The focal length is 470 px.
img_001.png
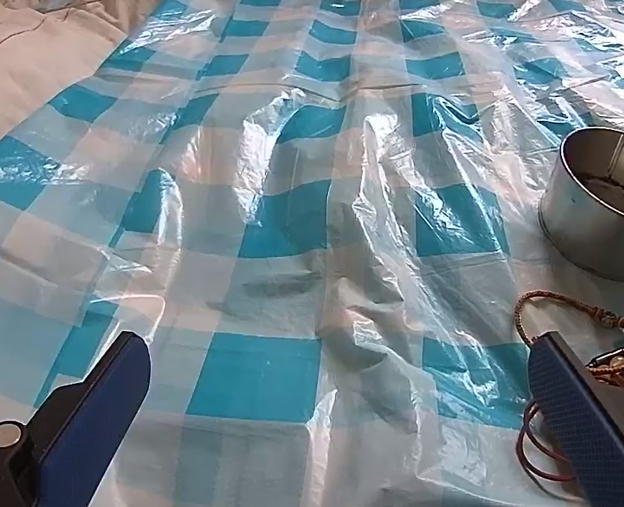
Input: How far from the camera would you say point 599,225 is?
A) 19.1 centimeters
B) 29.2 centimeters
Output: A
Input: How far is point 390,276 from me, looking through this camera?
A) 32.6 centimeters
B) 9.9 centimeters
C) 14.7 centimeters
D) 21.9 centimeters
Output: D
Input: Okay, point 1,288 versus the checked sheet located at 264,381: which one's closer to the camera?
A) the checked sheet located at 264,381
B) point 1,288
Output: A
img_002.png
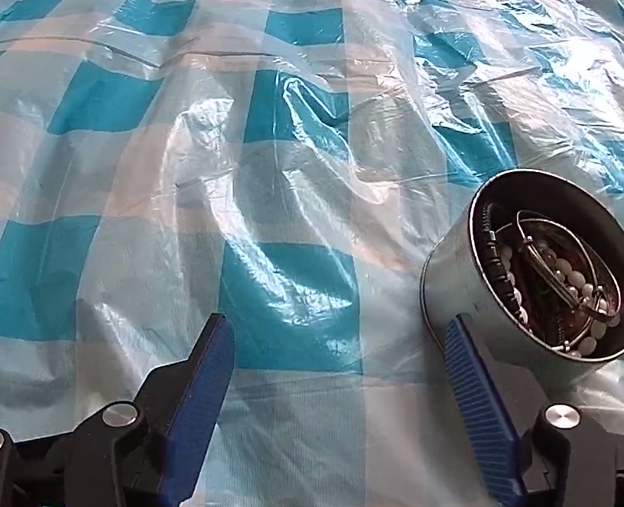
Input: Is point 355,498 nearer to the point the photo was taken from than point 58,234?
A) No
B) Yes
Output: B
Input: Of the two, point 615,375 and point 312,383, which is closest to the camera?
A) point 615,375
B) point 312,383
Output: B
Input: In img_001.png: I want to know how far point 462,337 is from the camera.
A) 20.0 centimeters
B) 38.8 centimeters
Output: A
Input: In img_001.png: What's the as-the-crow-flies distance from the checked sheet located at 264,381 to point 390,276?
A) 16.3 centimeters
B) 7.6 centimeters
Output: B
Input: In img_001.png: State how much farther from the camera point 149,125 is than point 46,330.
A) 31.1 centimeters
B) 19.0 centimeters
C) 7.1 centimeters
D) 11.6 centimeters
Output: D
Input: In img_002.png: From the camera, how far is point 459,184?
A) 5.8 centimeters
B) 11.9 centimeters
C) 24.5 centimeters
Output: C
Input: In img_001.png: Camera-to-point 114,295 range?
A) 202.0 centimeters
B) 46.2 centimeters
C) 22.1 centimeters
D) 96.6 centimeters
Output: C
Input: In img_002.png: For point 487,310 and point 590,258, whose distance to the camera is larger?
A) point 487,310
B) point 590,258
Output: B
